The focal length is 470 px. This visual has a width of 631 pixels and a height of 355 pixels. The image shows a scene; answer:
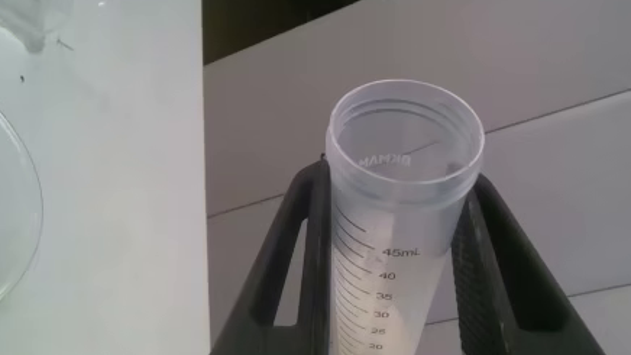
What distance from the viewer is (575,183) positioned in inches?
37.98

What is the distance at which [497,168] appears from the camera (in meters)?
1.037

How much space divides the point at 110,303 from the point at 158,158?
0.410 ft

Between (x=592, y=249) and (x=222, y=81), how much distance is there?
3.272ft

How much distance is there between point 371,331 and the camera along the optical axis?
13.3 centimetres

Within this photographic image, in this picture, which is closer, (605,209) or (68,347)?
(68,347)

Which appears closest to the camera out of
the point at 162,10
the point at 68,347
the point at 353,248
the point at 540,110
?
the point at 353,248

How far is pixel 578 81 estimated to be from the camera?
3.328 feet

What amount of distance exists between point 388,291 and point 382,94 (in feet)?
0.165

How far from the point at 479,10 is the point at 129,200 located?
1.000 metres

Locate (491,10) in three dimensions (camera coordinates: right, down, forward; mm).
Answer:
(411, -388, 1085)

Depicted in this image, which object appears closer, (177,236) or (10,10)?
(10,10)

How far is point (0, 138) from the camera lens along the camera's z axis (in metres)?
0.267

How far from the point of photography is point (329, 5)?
11.020 feet

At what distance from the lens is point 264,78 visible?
1.274m

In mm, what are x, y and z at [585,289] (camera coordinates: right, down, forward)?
(541, 223, 889)

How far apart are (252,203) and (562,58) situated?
831 mm

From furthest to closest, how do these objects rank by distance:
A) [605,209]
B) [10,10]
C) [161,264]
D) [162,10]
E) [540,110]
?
[540,110]
[605,209]
[162,10]
[161,264]
[10,10]

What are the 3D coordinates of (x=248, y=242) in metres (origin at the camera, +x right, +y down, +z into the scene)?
(-0.174, 0.172, 1.240)

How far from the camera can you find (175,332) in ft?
1.110

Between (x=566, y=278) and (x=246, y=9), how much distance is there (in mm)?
2221

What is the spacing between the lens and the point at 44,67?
1.006ft

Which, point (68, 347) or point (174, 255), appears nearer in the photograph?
point (68, 347)
